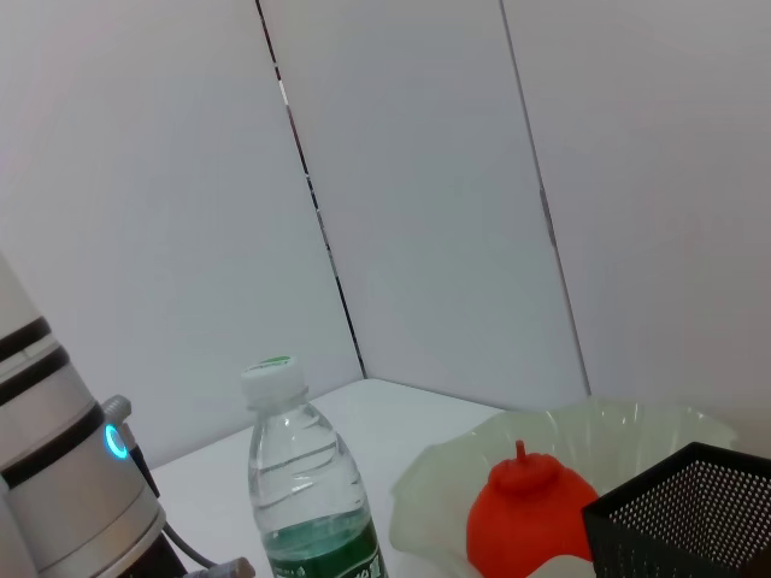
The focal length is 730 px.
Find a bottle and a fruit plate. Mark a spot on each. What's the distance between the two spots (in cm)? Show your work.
Bottle: at (301, 481), depth ≈ 37.7 cm
Fruit plate: at (651, 434), depth ≈ 50.1 cm
Offset in the image plane ≈ 22.3 cm
Depth offset = 50.1 - 37.7 = 12.4 cm
Distance = √(offset in the image plane² + depth offset²) = √(22.3² + 12.4²) = 25.5 cm
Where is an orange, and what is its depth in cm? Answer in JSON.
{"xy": [524, 512], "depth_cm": 41.8}
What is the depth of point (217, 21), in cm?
85.6
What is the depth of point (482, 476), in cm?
51.8
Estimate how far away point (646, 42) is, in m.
0.462
